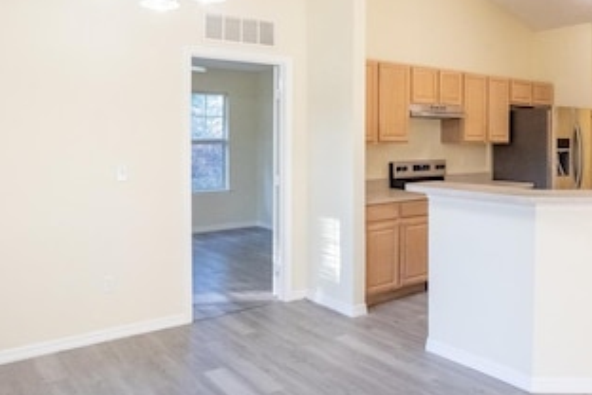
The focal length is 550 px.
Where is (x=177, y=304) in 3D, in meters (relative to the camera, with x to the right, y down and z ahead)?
(-0.86, 0.80, 4.53)

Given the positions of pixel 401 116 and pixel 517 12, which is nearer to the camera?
pixel 401 116

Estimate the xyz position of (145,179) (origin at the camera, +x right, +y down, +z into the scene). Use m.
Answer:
(-1.07, -0.16, 4.31)

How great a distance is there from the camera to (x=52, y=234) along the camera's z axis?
405cm

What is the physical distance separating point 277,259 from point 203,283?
3.28 ft

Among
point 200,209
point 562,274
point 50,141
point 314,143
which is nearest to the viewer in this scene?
point 562,274

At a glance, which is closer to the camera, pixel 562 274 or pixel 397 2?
pixel 562 274

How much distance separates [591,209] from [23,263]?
11.7 feet

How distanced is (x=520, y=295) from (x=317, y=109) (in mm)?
2476

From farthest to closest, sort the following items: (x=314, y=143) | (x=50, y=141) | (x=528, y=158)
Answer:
(x=528, y=158)
(x=314, y=143)
(x=50, y=141)

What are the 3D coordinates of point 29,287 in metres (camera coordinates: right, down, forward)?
(-1.69, 0.56, 4.03)

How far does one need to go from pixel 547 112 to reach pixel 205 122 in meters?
5.06

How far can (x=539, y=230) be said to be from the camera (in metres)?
2.84

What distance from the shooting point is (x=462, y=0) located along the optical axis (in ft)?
18.8

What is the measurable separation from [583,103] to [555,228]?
160 inches

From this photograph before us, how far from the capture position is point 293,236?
4.97m

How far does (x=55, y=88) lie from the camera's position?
3.93 m

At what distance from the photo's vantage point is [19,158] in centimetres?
389

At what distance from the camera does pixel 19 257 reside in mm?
3979

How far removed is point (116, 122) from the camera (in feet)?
13.6

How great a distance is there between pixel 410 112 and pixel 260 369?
2.81 meters

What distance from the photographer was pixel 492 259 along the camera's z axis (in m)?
3.12
